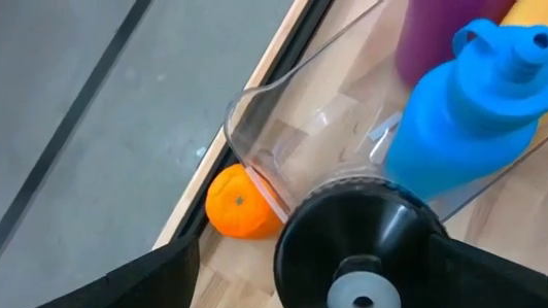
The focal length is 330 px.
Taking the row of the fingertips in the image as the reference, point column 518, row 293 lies below it.
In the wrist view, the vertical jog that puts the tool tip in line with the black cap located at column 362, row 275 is 0.6 centimeters down.
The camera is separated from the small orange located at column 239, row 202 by 29.5 centimeters.
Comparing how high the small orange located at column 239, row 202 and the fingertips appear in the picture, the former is higher.
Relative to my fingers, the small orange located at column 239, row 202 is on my left.
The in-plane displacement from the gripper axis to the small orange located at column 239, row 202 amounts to 5.1 centimeters left and 5.7 centimeters down.
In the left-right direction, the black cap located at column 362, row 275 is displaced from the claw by 1.4 centimeters right.
